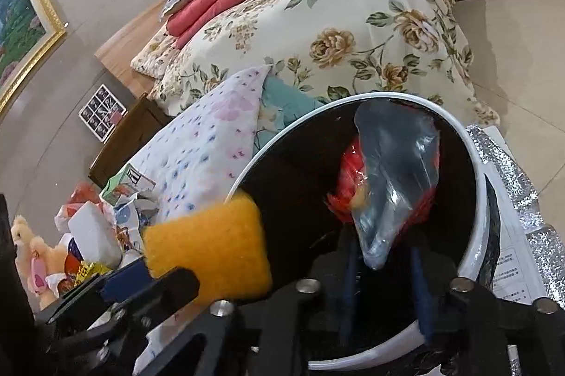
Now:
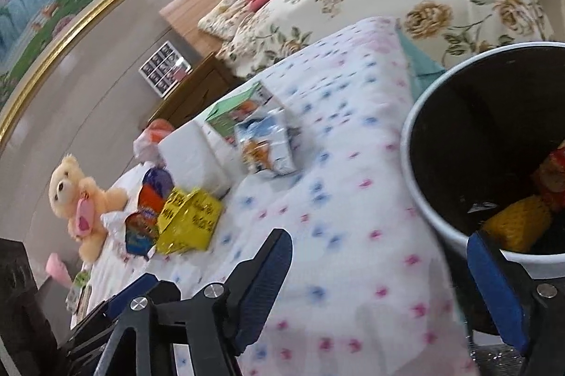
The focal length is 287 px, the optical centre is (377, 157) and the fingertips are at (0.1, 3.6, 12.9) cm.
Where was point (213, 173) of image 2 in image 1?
[105, 248]
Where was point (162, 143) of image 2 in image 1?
[71, 220]
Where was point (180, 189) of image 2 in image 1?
[85, 262]
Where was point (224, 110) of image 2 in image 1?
[111, 188]
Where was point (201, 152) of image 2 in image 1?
[96, 229]
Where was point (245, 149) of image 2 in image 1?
[115, 233]
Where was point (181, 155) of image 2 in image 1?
[84, 232]
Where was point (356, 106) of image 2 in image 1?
[189, 189]
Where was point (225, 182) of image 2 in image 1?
[114, 255]
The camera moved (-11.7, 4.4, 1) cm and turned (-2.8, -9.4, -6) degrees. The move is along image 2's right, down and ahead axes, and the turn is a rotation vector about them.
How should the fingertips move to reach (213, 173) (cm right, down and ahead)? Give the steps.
Match in image 1: (105, 248)
Lens distortion: too large to triangulate
Depth ≈ 23.0 cm
Right of the camera ≈ -14.9 cm
Down from the camera ≈ 1.5 cm
From the fingertips = (right, down, depth) − fingertips = (-14.9, 1.5, 23.0) − (0.1, 3.6, 12.9) = (-15.0, -2.1, 10.1) cm
If I closed now, would that point be between the fingertips? no
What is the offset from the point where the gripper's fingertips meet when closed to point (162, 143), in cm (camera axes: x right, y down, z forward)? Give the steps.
Match in image 1: (71, 220)
Lens distortion: too large to triangulate
Depth ≈ 23.3 cm
Right of the camera ≈ -22.1 cm
Down from the camera ≈ -1.4 cm
From the fingertips = (right, down, depth) − fingertips = (-22.1, -1.4, 23.3) − (0.1, 3.6, 12.9) = (-22.2, -5.0, 10.4) cm
If I closed now, would that point be between the fingertips? no
